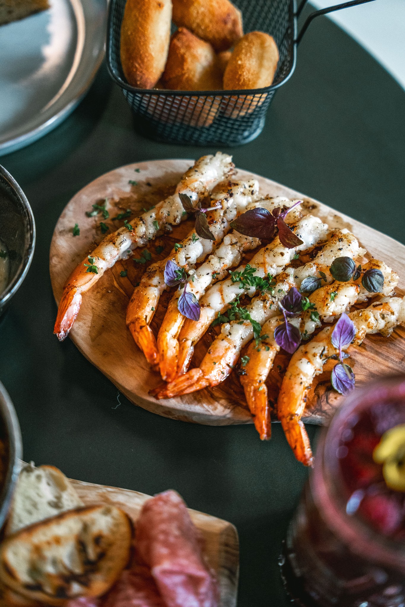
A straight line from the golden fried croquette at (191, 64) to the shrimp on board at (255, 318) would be 6.5 inches long.
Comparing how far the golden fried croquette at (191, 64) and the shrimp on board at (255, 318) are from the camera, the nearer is the shrimp on board.
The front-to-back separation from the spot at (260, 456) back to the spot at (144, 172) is 2.9 inches.
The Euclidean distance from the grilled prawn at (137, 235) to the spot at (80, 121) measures 4.7 inches.
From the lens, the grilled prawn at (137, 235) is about 14.6 inches away.
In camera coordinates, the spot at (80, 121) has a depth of 17.6 inches.
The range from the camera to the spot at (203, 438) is 13.3 inches.
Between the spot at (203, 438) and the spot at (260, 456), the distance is 1.2 inches.
